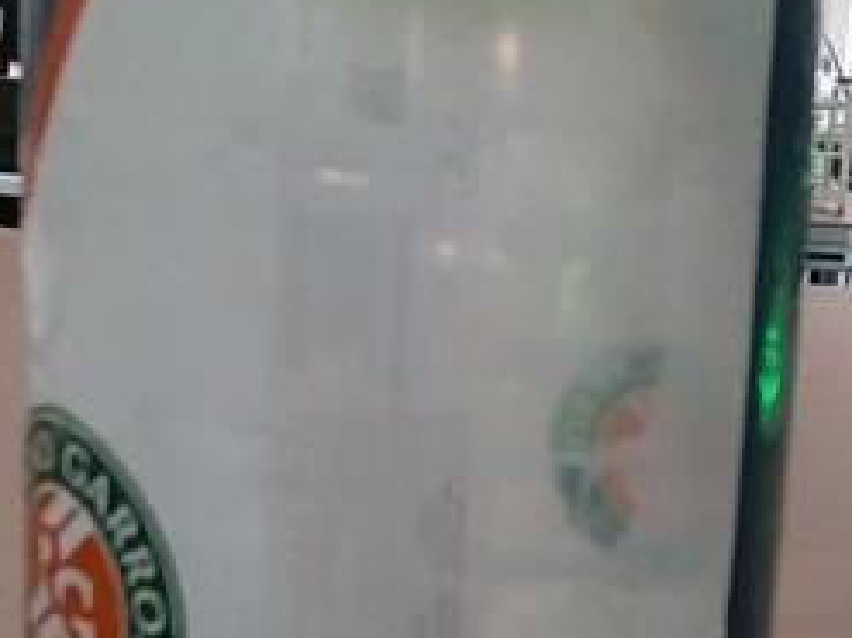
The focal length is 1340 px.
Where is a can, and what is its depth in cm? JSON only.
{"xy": [415, 350], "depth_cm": 9.2}
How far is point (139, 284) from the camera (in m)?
0.097
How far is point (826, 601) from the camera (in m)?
0.443
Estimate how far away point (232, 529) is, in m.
0.096
